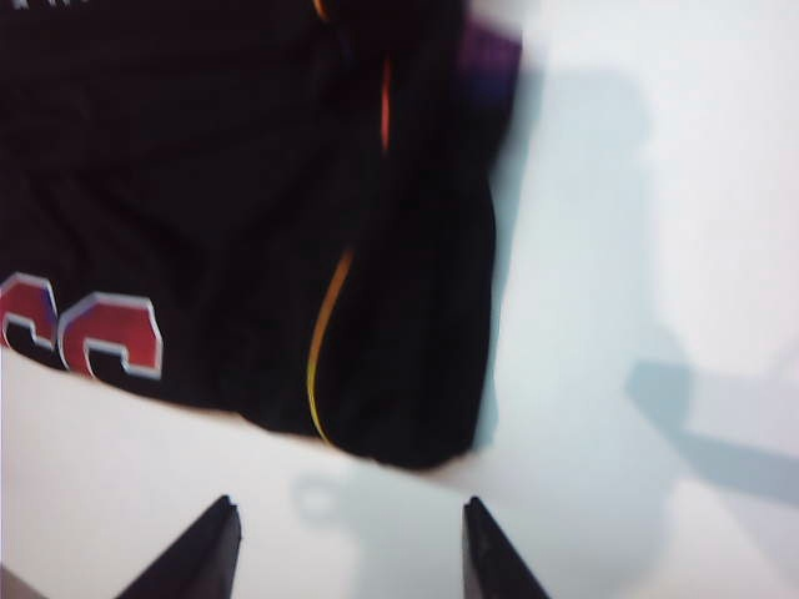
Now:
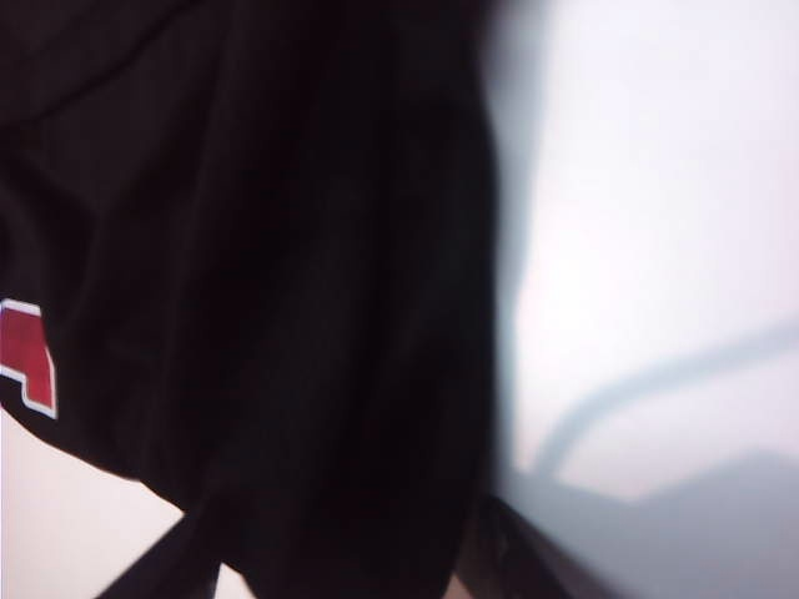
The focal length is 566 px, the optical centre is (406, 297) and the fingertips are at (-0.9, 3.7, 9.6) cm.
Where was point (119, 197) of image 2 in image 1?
[227, 227]
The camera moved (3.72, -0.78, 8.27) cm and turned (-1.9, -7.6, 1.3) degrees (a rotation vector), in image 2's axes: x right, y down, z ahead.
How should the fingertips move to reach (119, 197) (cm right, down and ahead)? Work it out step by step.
In image 1: (227, 227)
Lens distortion: small
Without the rotation = (227, 227) rotated by (1.9, 7.6, -1.3) degrees = (304, 214)
Disparity in x = 304 - 119 = 185 px
Pixels from centre = 304 - 406 = -102 px
Depth = (focal length * move right - pixels from centre * move ahead) / disparity = (566 * 3.72 - (-102) * 8.27) / 185 = (2105.52 - (-843.54)) / 185 = 2949.06 / 185 = 15.9 cm
Right of the camera = (x - centre x) * depth / focal length = (119 - 406) * 15.9 / 566 = -8.1 cm
Down from the camera = (y - centre y) * depth / focal length = (197 - 297) * 15.9 / 566 = -2.8 cm
From the fingertips = (right, down, depth) - fingertips = (-8.1, -2.8, 15.9) - (-0.9, 3.7, 9.6) = (-7.2, -6.5, 6.3) cm
Is that point where the fingertips would close? no
